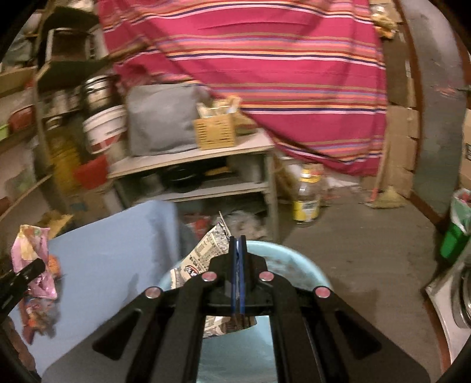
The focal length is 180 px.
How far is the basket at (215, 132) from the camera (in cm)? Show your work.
Actual span ≈ 12.9 cm
Opposite edges: (212, 116), (217, 148)
Span in pixels = √((217 - 212)² + (148 - 116)²) = 32 px
Depth = focal length × actual span / span in pixels = 180 × 12.9 / 32 = 72.6 cm
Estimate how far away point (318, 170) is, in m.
1.011
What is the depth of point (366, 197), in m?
1.141
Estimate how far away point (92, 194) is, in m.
0.658
